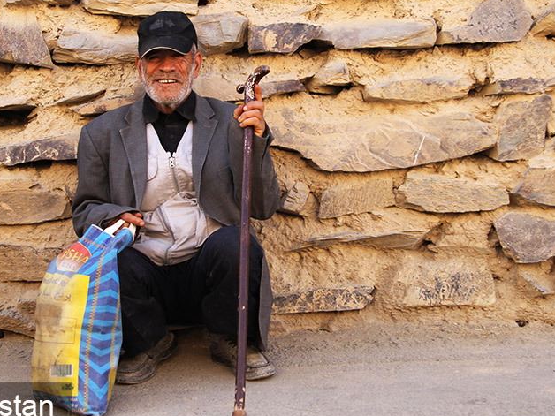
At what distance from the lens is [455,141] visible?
2.99m

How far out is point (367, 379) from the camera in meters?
2.65

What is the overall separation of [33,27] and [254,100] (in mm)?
1137

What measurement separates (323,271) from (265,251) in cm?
26

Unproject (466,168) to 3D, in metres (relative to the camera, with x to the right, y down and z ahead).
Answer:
(0.80, -0.17, 3.04)

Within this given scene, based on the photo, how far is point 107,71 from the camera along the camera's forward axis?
3.11 meters

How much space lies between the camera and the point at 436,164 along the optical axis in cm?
303

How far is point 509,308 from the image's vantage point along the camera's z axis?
9.94 feet

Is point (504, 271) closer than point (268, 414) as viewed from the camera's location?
No

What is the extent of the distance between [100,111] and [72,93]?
0.15m

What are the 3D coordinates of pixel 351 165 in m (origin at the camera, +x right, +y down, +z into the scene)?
(0.31, -0.18, 3.01)

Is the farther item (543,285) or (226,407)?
(543,285)

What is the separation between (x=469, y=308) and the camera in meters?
3.03

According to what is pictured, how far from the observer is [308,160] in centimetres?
304

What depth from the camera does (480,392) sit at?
2.44 meters

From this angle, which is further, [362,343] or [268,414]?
[362,343]

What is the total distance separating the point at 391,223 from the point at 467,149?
446 millimetres

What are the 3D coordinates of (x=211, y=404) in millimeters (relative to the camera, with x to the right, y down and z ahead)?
(-224, 668, 2478)

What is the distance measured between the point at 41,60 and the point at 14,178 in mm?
517

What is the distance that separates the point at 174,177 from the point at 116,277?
0.47m

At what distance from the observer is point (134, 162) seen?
274 centimetres
